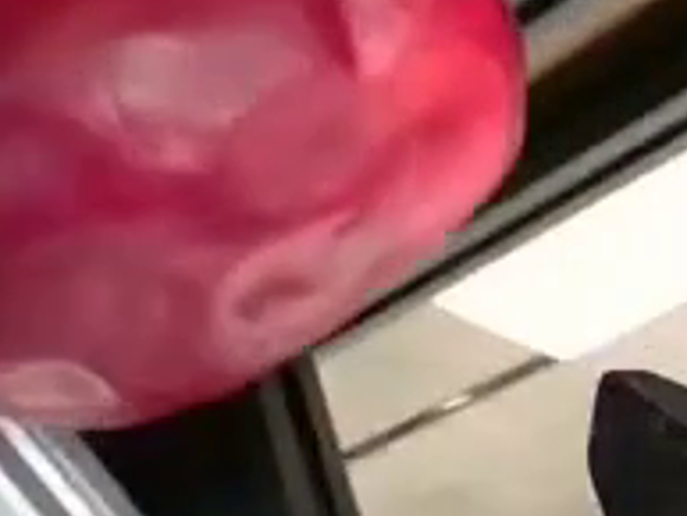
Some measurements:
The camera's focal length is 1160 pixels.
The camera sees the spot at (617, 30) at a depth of 0.205 metres.
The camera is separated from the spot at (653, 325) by 0.317 metres.
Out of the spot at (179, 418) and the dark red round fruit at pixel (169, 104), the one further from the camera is the spot at (179, 418).
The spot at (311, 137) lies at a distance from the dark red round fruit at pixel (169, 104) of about 0.016 metres.
